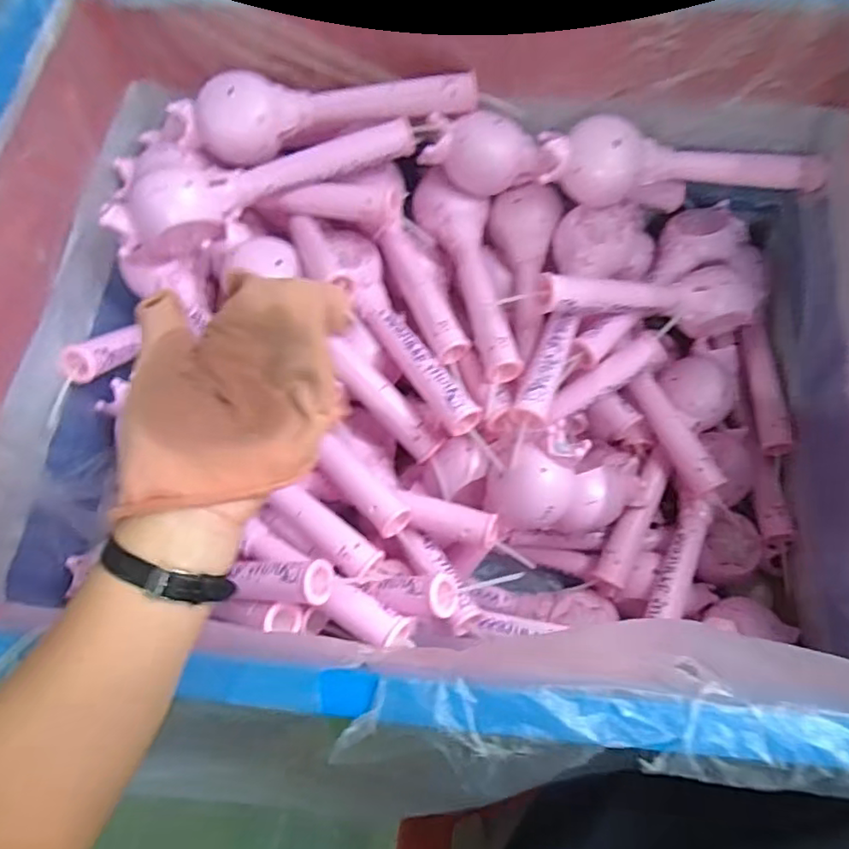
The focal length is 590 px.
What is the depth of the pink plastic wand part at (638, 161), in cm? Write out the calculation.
Edge pixels: (541, 162), (824, 162)
Physical span ≈ 29.7 cm
Span in pixels = 824 − 541 = 283 px
Depth = focal length × physical span ÷ span in pixels = 590 × 29.7 ÷ 283 = 61.9 cm
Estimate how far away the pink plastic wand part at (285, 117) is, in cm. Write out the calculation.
Edge pixels: (191, 106), (476, 106)
Physical span ≈ 29.3 cm
Span in pixels = 476 − 191 = 285 px
Depth = focal length × physical span ÷ span in pixels = 590 × 29.3 ÷ 285 = 60.7 cm
